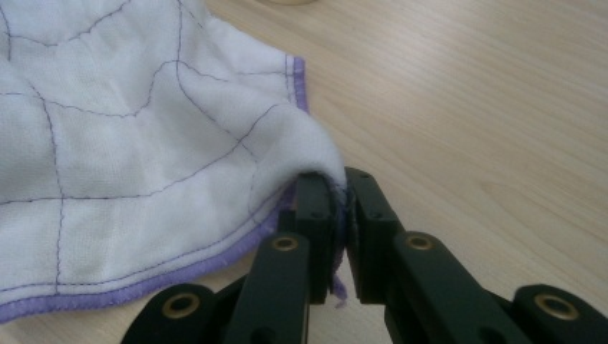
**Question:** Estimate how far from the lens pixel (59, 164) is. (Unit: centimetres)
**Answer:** 15.2

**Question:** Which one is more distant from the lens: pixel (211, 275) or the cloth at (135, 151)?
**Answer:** cloth at (135, 151)

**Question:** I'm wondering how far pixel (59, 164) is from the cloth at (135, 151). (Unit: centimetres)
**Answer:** 3.4

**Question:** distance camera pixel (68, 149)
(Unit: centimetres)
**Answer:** 15.7

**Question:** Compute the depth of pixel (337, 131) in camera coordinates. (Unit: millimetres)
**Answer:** 179

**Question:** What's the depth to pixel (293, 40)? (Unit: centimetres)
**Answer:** 21.1

